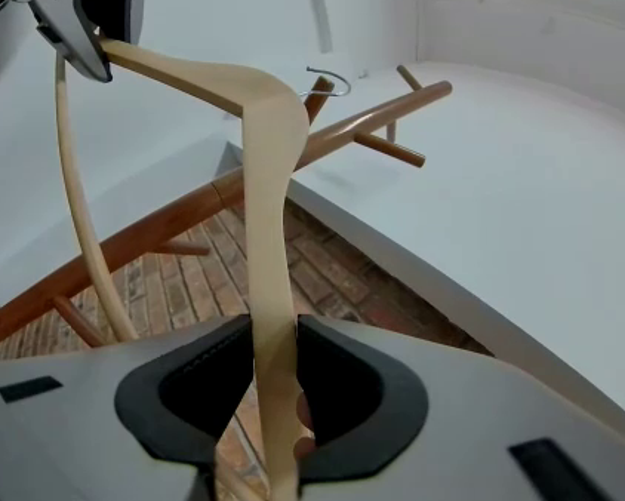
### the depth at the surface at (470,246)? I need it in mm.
309mm

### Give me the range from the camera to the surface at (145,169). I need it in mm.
631mm

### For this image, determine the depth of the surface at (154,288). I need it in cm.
52.2cm

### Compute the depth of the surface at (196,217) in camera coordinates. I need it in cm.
19.0cm

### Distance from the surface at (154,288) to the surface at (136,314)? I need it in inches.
3.3in

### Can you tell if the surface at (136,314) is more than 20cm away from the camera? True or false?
True

